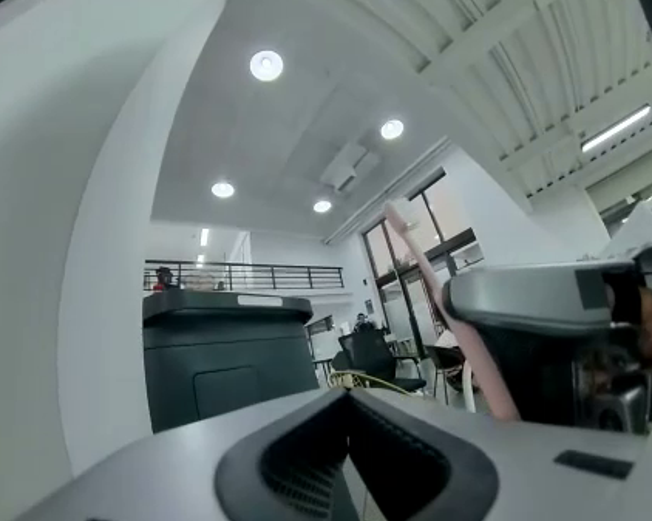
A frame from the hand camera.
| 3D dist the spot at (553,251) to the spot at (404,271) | 3.60 meters |
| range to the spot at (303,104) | 3.86 meters |
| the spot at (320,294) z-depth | 6.78 meters |
